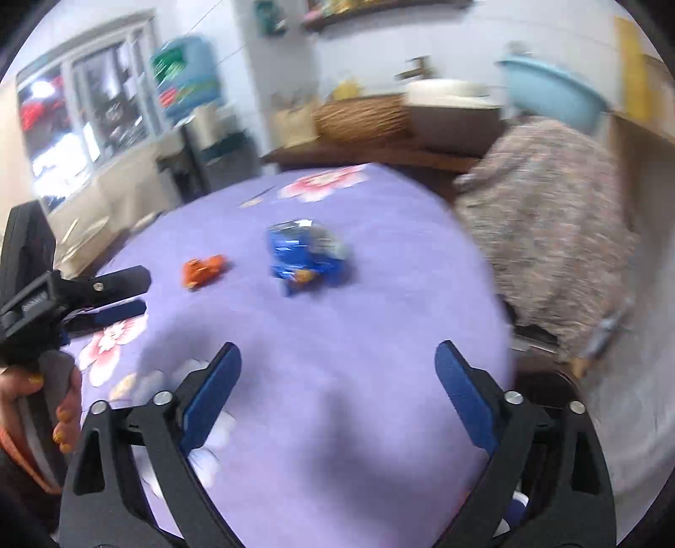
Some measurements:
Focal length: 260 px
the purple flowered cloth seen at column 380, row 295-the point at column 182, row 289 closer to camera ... purple flowered cloth seen at column 380, row 295
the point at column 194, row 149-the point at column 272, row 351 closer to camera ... point at column 272, row 351
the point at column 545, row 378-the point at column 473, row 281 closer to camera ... point at column 473, row 281
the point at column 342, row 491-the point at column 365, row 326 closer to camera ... point at column 342, row 491
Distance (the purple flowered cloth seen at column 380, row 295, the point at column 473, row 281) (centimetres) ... 8.9
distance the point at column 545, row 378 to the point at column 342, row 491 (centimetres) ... 34.0
